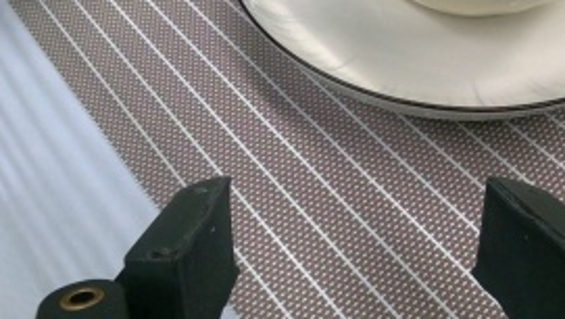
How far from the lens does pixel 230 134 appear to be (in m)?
0.176

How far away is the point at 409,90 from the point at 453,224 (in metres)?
0.049

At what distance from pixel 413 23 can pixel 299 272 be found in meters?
0.104

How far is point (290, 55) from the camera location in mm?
148

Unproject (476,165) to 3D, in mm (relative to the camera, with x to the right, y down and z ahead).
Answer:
(68, 2, 152)

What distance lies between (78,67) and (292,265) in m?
0.131

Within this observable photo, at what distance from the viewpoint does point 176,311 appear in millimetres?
70

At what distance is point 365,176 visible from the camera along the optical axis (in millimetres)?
158

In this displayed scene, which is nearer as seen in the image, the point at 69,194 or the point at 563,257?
the point at 563,257

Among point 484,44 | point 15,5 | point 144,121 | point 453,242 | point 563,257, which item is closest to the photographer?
point 563,257

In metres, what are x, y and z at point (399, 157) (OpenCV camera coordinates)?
(0.042, -0.001, 0.159)

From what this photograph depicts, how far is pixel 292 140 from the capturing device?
170 mm

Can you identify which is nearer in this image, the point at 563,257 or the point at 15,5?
the point at 563,257

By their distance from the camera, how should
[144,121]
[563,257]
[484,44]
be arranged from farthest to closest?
[144,121], [484,44], [563,257]

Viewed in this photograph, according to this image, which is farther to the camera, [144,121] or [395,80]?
[144,121]

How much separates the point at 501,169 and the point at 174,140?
0.396 ft

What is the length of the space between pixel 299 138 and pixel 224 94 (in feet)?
0.124

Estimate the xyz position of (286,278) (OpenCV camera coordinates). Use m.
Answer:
(0.002, 0.039, 0.147)

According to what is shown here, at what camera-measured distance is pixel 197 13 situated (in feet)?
0.683

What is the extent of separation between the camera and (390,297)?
138 millimetres

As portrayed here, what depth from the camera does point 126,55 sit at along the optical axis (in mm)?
204

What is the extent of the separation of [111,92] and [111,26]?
0.124ft

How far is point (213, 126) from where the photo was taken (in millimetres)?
179
